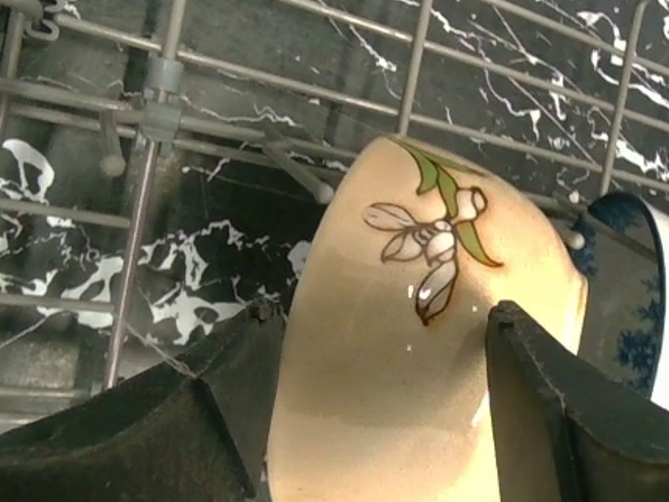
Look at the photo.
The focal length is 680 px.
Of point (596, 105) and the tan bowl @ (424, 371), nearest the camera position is the tan bowl @ (424, 371).
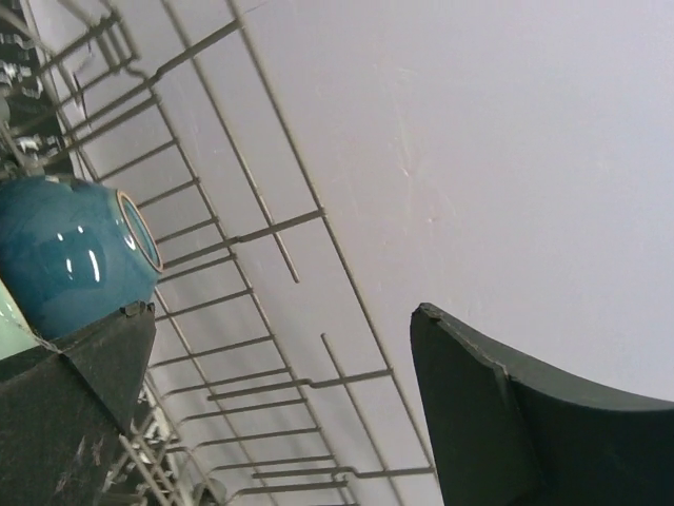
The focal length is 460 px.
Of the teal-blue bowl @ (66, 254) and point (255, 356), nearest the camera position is the teal-blue bowl @ (66, 254).
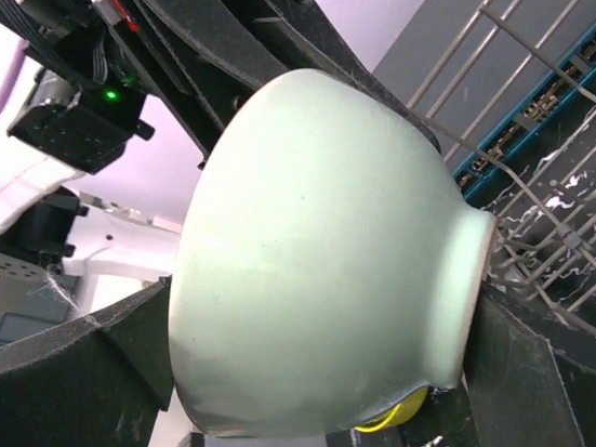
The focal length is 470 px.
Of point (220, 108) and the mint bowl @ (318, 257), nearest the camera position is the mint bowl @ (318, 257).
